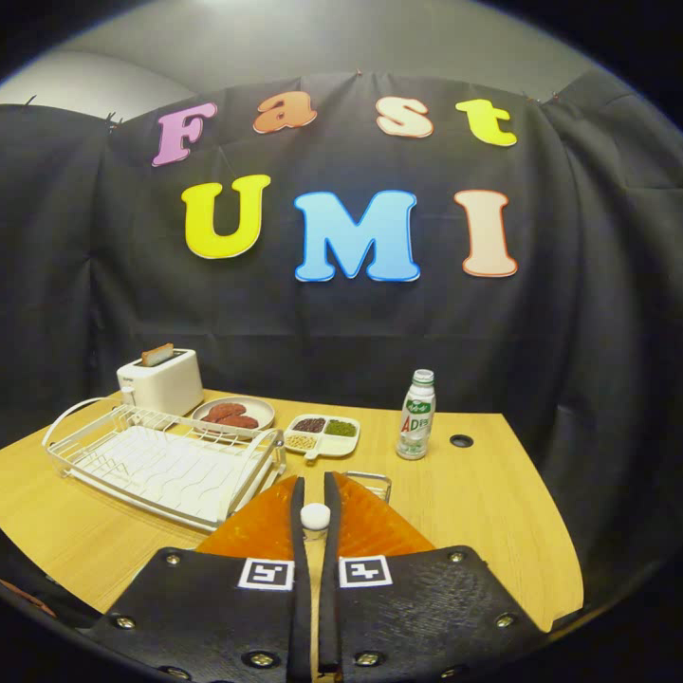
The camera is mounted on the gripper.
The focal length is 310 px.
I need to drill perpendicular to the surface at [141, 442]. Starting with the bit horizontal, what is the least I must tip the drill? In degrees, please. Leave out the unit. 85
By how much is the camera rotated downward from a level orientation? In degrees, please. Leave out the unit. 12
